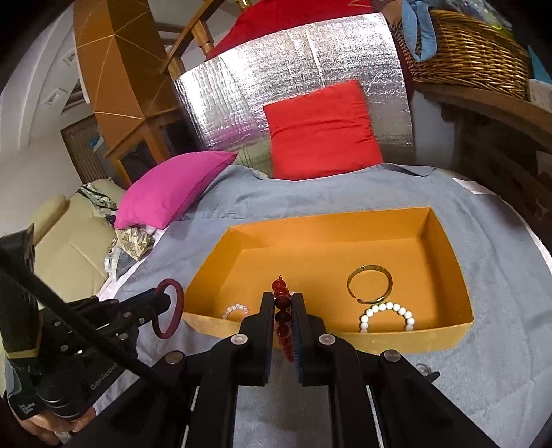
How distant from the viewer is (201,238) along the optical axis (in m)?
0.538

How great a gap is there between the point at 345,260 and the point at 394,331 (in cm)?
14.2

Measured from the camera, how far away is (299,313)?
0.094 meters

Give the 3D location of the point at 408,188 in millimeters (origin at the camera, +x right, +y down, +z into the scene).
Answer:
(306, -130, 425)

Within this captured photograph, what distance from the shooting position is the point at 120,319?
0.119 metres

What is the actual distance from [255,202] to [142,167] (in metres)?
0.763

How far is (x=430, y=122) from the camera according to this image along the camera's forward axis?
62.7 centimetres

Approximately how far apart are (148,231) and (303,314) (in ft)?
2.445

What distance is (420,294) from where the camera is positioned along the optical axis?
22.6 cm

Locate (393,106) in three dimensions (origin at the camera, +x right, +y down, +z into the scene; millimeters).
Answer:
(457, -545, 627)

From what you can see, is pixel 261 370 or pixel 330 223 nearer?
pixel 261 370

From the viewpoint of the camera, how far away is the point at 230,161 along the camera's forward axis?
70.0 cm

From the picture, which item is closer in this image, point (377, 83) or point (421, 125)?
point (377, 83)

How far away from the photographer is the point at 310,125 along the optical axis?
0.687m

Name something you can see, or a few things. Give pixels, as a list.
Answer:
- red bead bracelet [281,303]

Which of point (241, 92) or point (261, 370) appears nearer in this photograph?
point (261, 370)

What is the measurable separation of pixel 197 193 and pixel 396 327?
583 mm

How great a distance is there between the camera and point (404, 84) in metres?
0.541
